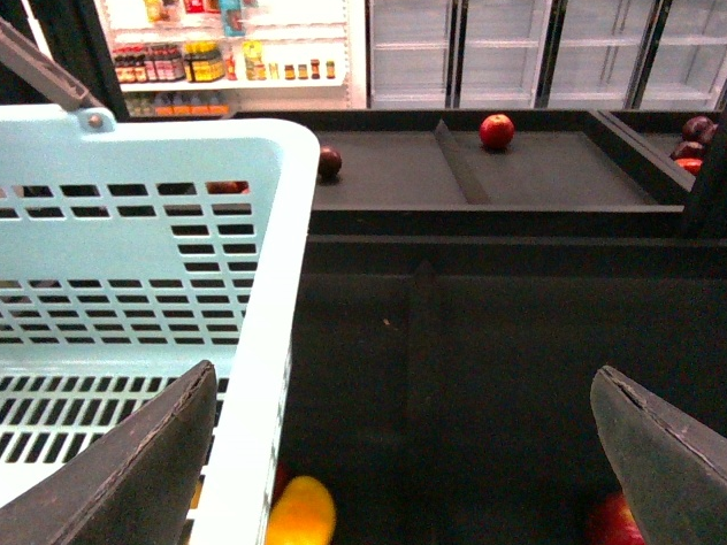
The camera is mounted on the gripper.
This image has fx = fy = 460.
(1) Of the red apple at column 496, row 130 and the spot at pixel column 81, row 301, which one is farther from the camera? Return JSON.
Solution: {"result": "red apple at column 496, row 130"}
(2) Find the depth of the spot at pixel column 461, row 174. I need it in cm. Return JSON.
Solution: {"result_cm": 112.5}
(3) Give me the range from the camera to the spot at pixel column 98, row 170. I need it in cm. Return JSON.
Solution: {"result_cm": 26.9}
